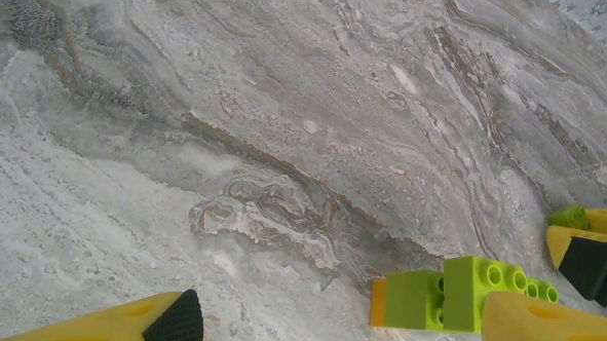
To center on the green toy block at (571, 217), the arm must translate right.
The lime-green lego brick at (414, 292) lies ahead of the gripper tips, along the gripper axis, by 3.8 inches.
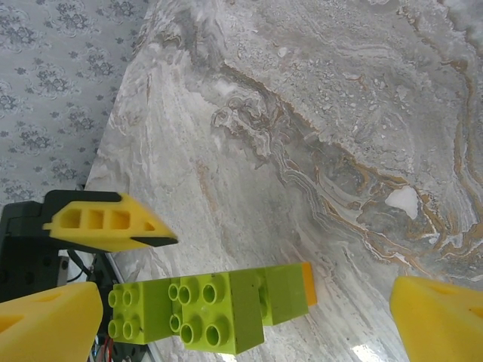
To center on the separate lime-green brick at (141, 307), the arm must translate left.
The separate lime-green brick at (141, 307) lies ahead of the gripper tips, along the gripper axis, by 1.7 inches.
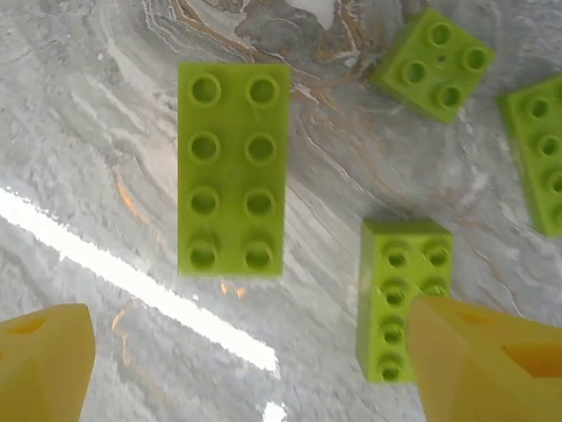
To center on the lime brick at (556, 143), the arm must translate right.
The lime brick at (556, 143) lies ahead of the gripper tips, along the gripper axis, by 3.6 inches.
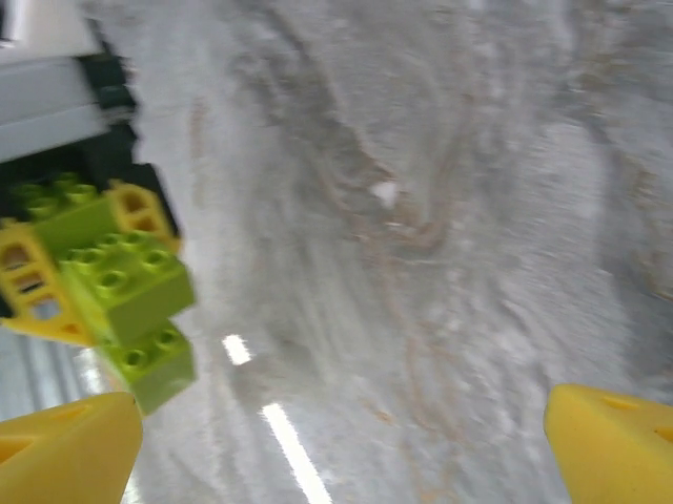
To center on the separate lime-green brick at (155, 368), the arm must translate left.
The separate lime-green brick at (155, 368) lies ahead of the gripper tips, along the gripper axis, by 2.9 inches.
